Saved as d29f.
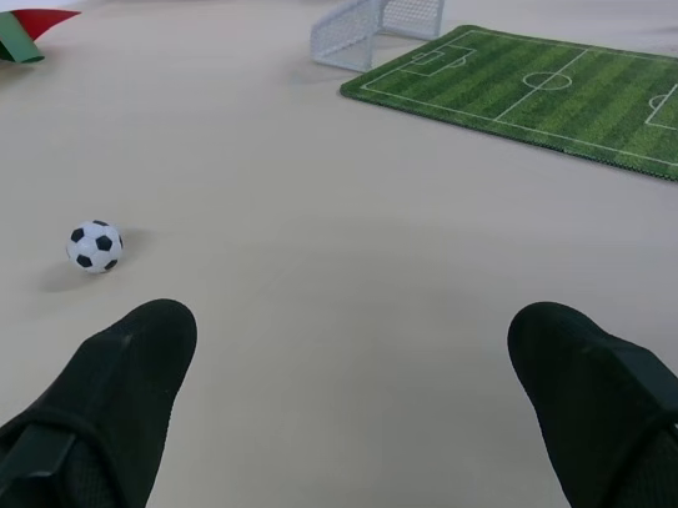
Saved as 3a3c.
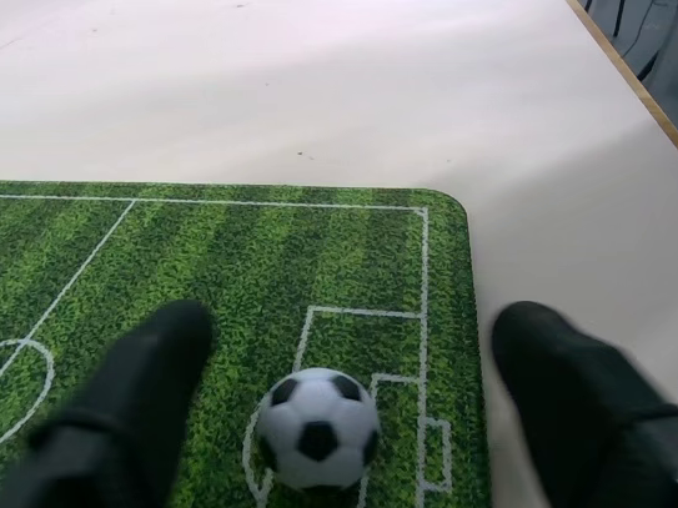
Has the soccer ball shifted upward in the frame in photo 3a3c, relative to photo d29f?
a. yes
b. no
b.
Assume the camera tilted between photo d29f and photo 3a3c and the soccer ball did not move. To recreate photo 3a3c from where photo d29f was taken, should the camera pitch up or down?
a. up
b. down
a.
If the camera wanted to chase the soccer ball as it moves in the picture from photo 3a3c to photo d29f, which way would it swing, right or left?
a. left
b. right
a.
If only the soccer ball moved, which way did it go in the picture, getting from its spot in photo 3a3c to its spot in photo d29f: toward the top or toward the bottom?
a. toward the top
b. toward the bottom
a.
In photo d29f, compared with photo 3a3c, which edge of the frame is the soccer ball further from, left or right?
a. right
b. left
a.
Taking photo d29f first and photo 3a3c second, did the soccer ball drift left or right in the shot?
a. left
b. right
b.
